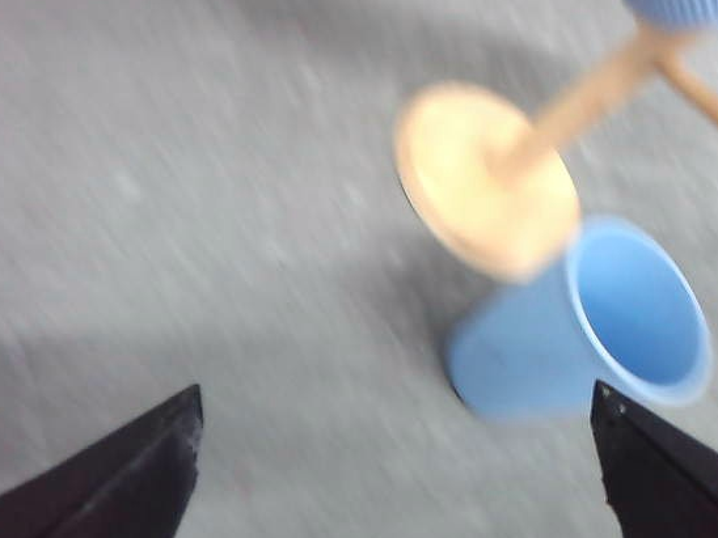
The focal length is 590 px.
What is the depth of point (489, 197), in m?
0.400
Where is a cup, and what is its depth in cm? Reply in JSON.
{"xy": [612, 316], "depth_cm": 31.4}
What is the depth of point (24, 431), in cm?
22.2
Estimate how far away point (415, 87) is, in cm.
43.2
